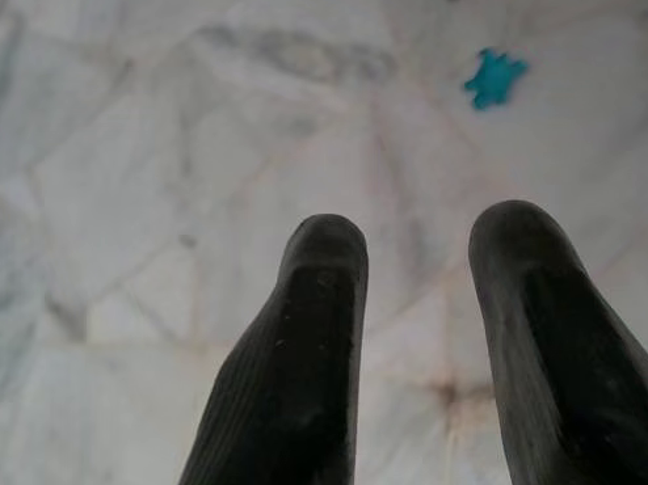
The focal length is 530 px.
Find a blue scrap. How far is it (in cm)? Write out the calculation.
Position in the image: (496, 76)
Endpoints: (474, 73), (512, 91)
Apparent span = sqrt((512 - 474)^2 + (91 - 73)^2) = 42 px
Real span: about 6.2 cm
Depth = focal length * real span / apparent span = 530 * 6.2 / 42 = 78.2 cm
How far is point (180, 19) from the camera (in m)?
0.961
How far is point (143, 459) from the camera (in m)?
0.780
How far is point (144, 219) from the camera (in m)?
0.869
